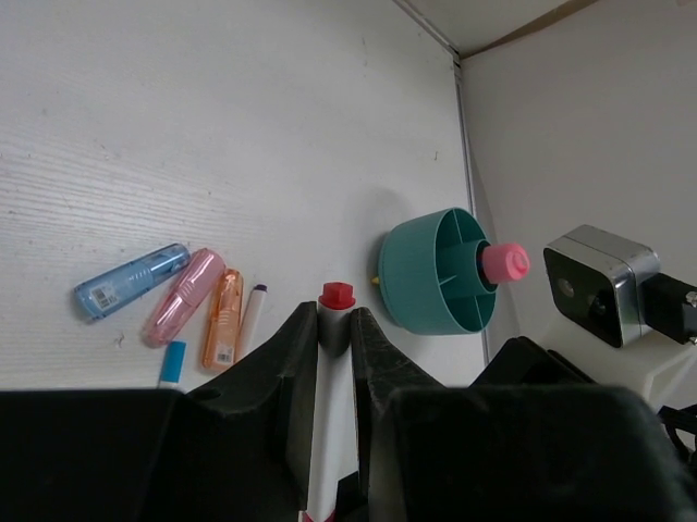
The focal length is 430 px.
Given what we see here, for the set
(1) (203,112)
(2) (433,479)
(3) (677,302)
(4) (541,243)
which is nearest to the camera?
(2) (433,479)

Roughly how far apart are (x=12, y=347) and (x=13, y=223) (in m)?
0.077

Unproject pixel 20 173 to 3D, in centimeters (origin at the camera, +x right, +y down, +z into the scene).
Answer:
(-21.2, -6.0, 27.0)

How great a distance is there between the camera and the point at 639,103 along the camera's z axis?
668 mm

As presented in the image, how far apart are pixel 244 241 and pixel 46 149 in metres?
0.161

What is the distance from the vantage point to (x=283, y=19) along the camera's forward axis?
47.2cm

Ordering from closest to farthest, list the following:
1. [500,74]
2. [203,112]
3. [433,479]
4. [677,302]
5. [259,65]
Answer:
[433,479], [677,302], [203,112], [259,65], [500,74]

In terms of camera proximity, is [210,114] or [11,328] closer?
[11,328]

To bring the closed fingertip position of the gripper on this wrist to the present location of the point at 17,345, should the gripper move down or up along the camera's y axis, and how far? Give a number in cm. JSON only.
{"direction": "down", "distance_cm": 3.1}

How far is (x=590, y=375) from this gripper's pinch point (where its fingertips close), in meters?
0.121

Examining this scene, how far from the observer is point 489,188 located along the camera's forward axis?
0.807 metres

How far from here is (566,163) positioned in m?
0.726

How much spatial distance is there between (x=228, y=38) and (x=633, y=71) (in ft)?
2.102

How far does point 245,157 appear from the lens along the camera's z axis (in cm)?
40.4

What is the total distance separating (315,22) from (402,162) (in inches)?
8.26

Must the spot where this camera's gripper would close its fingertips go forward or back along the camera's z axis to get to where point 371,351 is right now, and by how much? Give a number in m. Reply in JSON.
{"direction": "back", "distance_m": 0.051}

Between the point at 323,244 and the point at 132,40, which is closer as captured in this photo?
the point at 132,40

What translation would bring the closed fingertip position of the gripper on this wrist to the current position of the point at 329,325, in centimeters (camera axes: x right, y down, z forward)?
(-0.2, 0.3, -0.6)

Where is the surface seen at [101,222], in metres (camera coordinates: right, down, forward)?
(-0.178, -0.032, 0.301)

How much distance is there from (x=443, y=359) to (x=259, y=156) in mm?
376

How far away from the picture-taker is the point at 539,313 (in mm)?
730

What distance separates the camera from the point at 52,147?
285 mm

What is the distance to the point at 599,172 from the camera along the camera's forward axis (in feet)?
2.277

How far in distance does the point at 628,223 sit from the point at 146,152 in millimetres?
682

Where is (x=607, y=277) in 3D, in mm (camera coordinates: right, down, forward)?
(99, 4, 163)

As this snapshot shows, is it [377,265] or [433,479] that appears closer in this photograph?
[433,479]

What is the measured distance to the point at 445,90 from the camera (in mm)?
745
